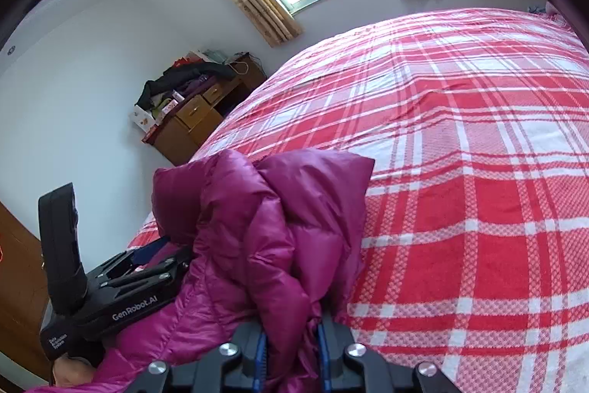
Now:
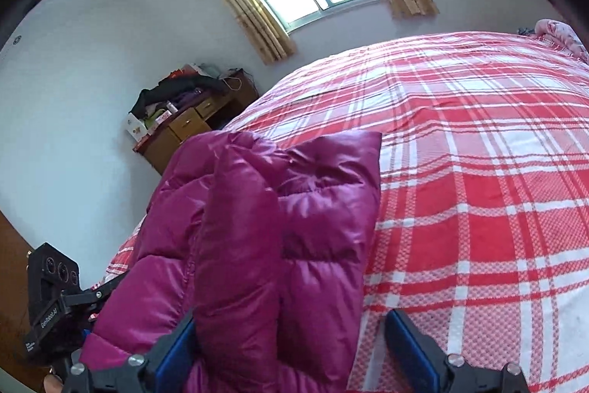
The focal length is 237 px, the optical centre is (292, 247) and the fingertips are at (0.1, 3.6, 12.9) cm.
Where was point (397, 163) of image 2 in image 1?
[398, 160]
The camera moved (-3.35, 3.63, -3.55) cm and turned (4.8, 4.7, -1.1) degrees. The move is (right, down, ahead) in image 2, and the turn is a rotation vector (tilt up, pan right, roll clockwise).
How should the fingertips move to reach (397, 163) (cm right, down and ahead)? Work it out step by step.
In image 1: (398, 160)
Lens distortion: too large to triangulate
Estimated depth ≈ 20.6 cm
Right of the camera ≈ 10.2 cm
Down from the camera ≈ -8.1 cm
From the fingertips = (right, down, depth) − fingertips = (10.2, -8.1, 20.6) − (0.1, 3.6, 12.9) = (10.1, -11.7, 7.7) cm
Would closing now pinch that exact spot? no
